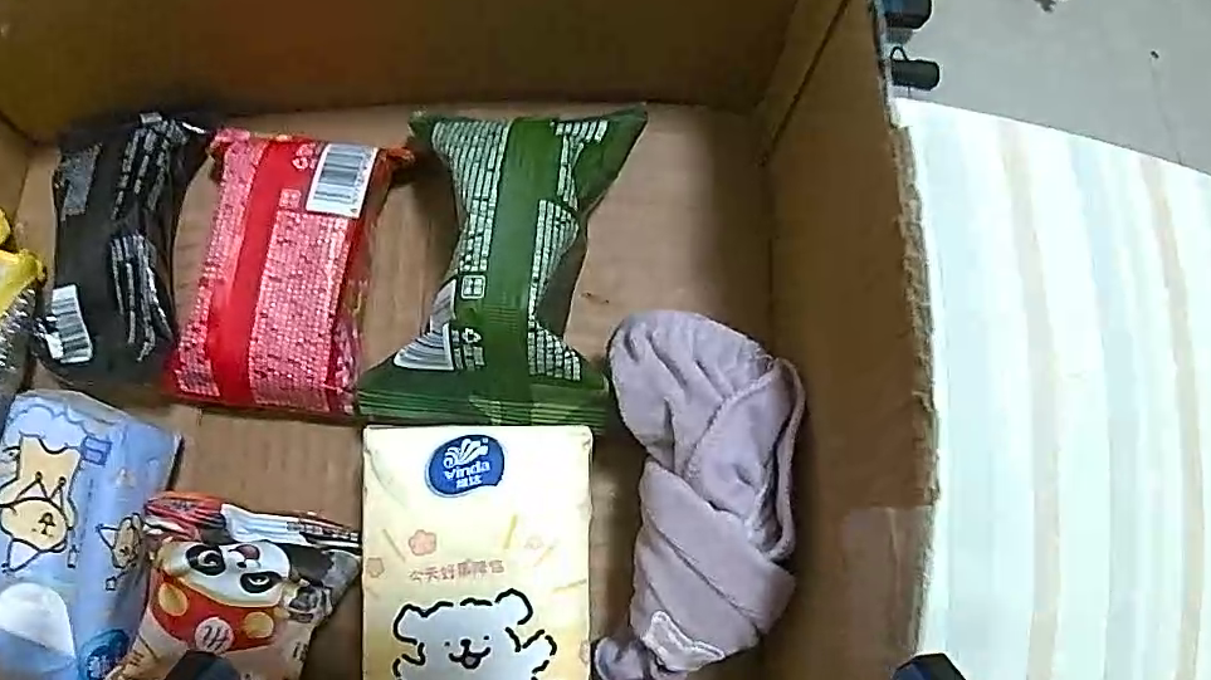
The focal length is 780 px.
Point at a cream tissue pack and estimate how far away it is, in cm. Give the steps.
Position in the image: (479, 590)
Edge pixels: (364, 595), (592, 597)
Size in pixels = √((592 - 364)² + (597 - 595)²) = 228 px
Physical size ≈ 6.0 cm
Depth = focal length · physical size / size in pixels = 780 · 6.0 / 228 = 20.5 cm
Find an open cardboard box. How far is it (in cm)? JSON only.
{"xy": [844, 187], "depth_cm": 18.1}
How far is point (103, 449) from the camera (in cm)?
21.6
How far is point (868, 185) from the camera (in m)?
0.165
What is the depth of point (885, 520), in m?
0.153
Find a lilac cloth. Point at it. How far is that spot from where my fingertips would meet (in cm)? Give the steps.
Where the fingertips would meet: pixel (572, 650), depth ≈ 12.9 cm
Lilac cloth: pixel (714, 490), depth ≈ 19.7 cm
Forward = object depth - fingertip depth = 19.7 - 12.9 = 6.8 cm
Right of the fingertips ≈ 3.7 cm
Down from the fingertips ≈ -2.3 cm
Distance = √(forward² + right² + down²) = √(6.8² + 3.7² + (-2.3)²) = 8.1 cm
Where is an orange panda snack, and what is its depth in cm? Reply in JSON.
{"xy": [228, 603], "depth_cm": 20.7}
